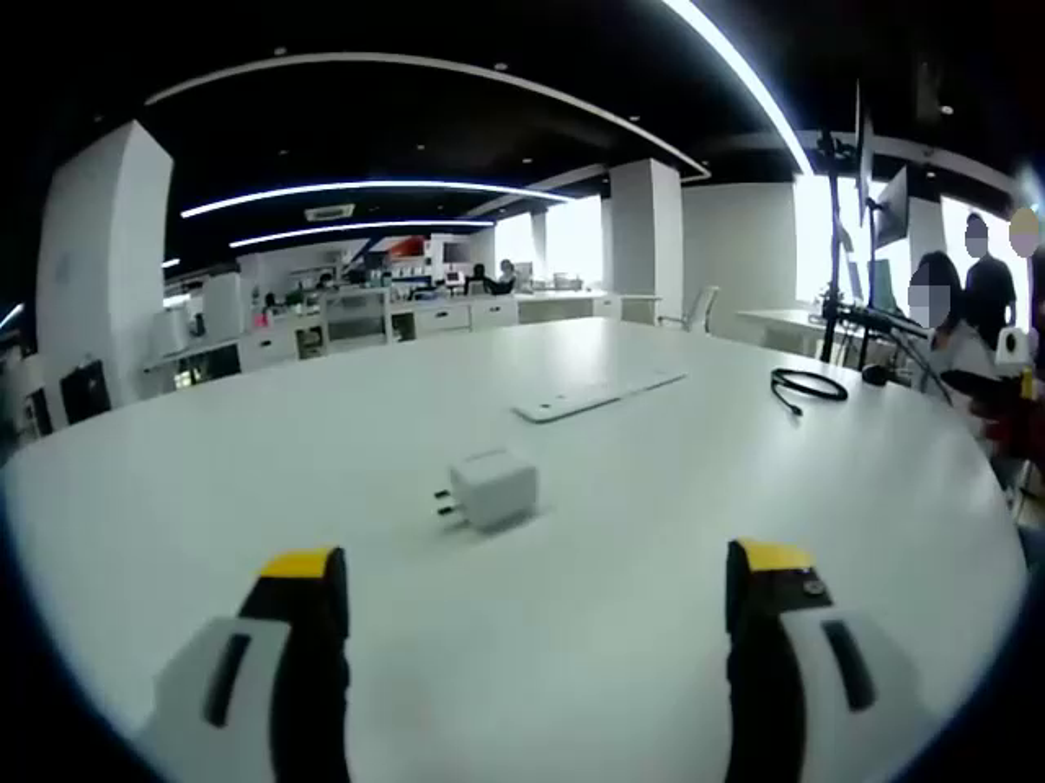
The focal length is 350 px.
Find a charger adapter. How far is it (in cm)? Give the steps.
Location: (493, 486)
Edges: (456, 501), (538, 477)
Apparent size = √((538 - 456)² + (501 - 477)²) = 85 px
True size ≈ 5.1 cm
Depth = focal length · true size / apparent size = 350 · 5.1 / 85 = 21.0 cm
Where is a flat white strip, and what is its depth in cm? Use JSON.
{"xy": [596, 393], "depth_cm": 43.0}
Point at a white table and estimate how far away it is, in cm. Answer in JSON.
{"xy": [653, 539], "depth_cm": 18.8}
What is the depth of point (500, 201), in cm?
619.0
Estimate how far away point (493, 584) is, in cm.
16.0
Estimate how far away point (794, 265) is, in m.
3.571
